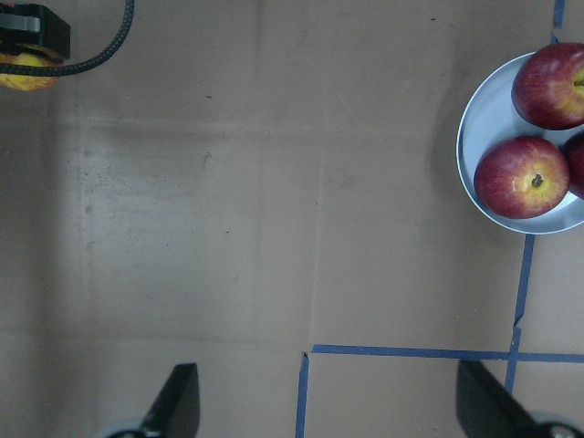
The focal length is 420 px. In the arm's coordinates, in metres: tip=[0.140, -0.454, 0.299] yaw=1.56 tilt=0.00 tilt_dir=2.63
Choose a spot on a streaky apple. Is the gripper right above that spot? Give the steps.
Streaky apple: at (522, 175)
Where the gripper would land: (306, 247)
Gap right in the picture ≈ 0.195 m
Gap up in the picture ≈ 0.074 m
Picture right, in the arm's axes = (cos(yaw), sin(yaw)) = (cos(1.56), sin(1.56)) = (0.011, 1.000)
Picture up, in the arm's axes = (-sin(yaw), cos(yaw)) = (-1.000, 0.011)
Move = gap right × picture right + gap up × picture up = 0.195 × (0.011, 1.000) + 0.074 × (-1.000, 0.011) = (-0.072, 0.196) m
Target = tip + move = (0.140, -0.454) + (-0.072, 0.196) = (0.068, -0.258) m
Distance to move = √((-0.072)² + 0.196²) = 0.209 m
Lined up (within 0.02 m)? 0.209 ≥ 0.02, so no
